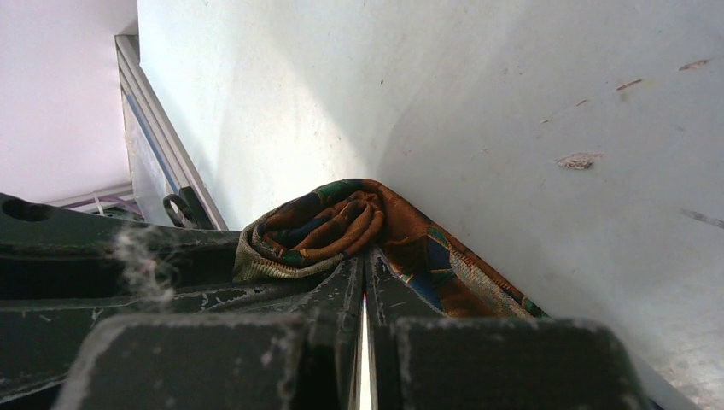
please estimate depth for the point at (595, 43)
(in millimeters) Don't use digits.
eighty-six millimetres
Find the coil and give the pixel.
(329, 224)
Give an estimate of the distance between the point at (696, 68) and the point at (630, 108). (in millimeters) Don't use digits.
thirteen millimetres
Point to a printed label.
printed label not visible
